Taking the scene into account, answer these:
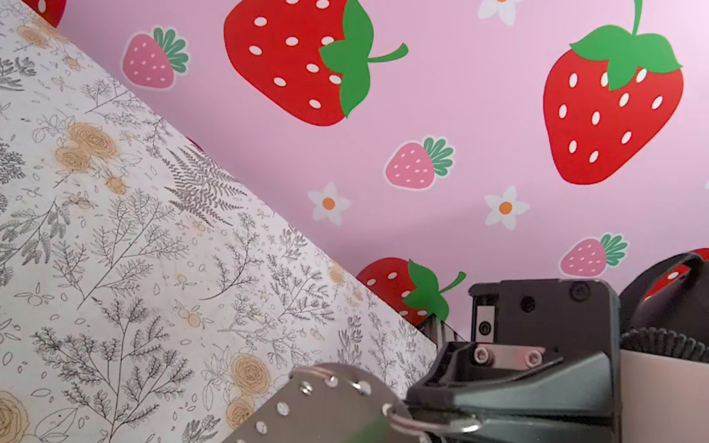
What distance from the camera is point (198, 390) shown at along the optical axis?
1.202ft

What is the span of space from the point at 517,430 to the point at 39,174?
42.6 cm

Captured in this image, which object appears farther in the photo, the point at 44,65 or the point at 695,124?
the point at 695,124

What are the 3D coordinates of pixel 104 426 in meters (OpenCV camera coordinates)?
(-0.159, 0.124, 0.306)

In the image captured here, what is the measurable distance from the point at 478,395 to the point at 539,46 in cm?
53.5

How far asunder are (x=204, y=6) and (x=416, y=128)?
29.6 centimetres

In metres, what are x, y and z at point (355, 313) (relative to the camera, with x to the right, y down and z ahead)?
(0.003, 0.112, 0.586)

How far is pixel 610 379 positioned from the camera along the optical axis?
6.10 inches

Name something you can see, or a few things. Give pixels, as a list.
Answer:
- thin ring [423, 428]

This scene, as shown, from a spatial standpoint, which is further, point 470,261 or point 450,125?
point 470,261

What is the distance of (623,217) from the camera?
62.6 centimetres

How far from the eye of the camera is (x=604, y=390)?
0.498 ft

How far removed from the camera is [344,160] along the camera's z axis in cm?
64.6

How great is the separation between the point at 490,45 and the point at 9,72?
0.503 meters

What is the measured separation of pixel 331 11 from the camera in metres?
0.576

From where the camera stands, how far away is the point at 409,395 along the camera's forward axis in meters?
0.125

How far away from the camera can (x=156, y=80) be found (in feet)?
2.103

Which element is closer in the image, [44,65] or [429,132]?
[44,65]
